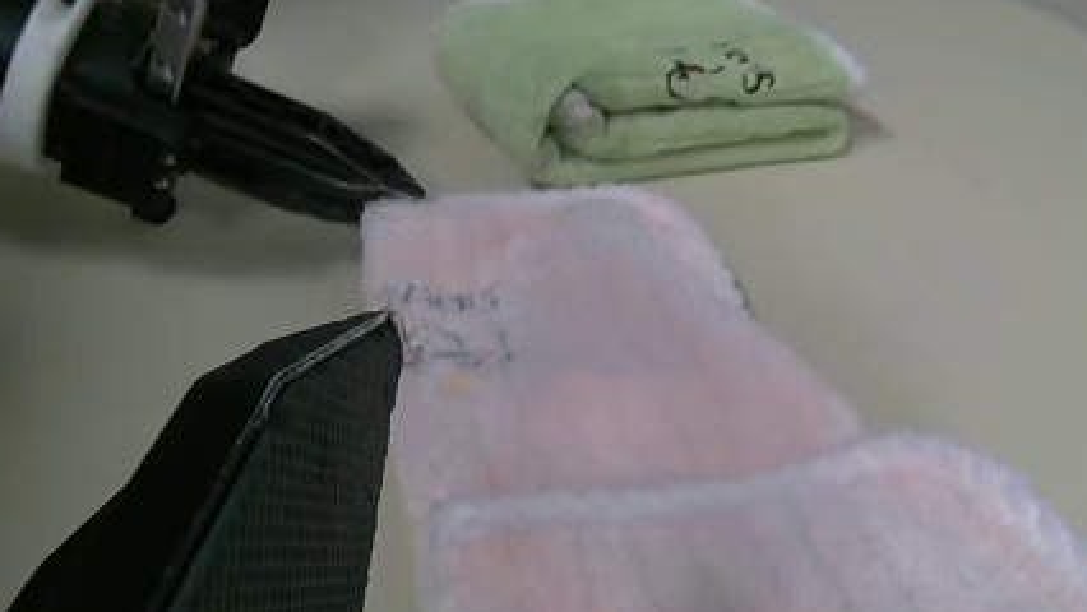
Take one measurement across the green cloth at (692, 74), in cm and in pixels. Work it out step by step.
Physical span ≈ 16.3 cm
Opposite edges: (460, 100), (848, 58)
Span in pixels = √((848 - 460)² + (100 - 58)²) = 390 px
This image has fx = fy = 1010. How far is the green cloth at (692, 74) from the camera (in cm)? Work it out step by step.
Distance = focal length × physical span / span in pixels = 1010 × 16.3 / 390 = 42.2 cm
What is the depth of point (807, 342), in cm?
31.4
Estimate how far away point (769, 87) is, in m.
0.407
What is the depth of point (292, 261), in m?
0.331
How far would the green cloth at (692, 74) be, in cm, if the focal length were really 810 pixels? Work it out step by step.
Distance = focal length × physical span / span in pixels = 810 × 16.3 / 390 = 33.9 cm
